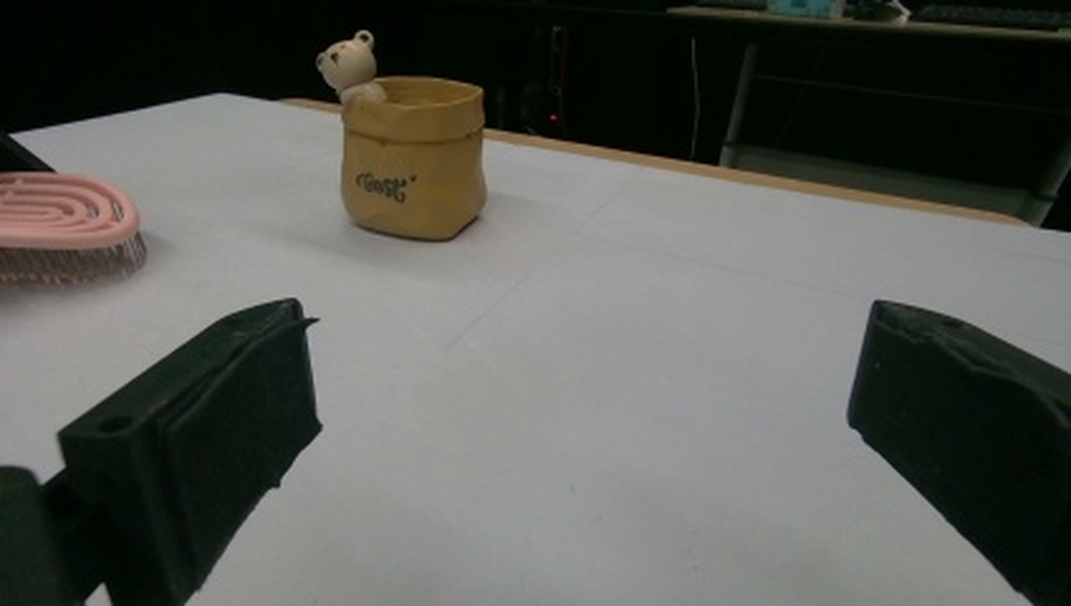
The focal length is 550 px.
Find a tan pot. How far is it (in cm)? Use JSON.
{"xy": [415, 188], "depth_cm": 29.7}
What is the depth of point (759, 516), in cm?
16.4
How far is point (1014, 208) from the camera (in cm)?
136.3
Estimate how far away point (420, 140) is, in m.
0.285
